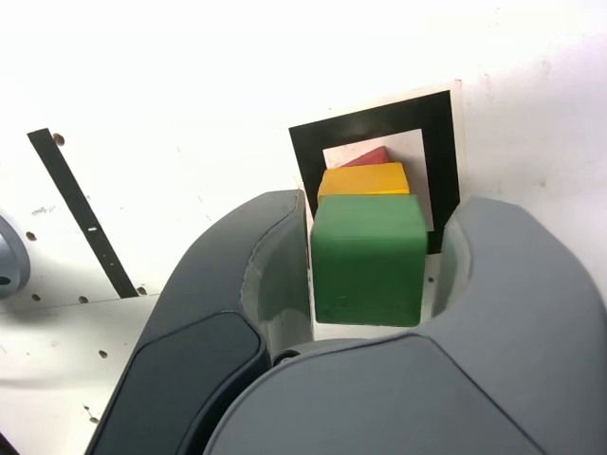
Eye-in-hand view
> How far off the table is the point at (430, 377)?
Approx. 0.193 m.
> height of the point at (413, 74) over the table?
Approx. 0.000 m.
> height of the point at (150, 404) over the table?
Approx. 0.198 m.
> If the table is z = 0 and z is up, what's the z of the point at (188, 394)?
Approx. 0.196 m.
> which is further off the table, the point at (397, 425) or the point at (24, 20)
The point at (397, 425).
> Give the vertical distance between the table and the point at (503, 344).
Approx. 0.186 m.
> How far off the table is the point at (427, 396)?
Approx. 0.196 m.
